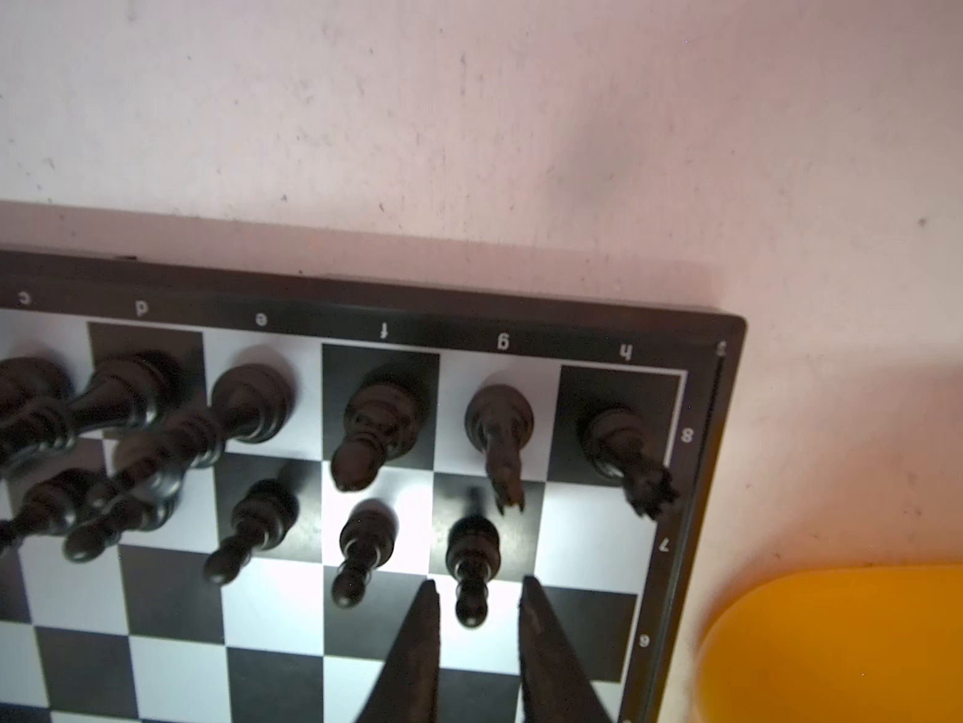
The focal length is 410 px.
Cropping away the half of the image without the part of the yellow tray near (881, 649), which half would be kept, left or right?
Right
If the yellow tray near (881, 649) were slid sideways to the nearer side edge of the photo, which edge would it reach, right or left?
Right
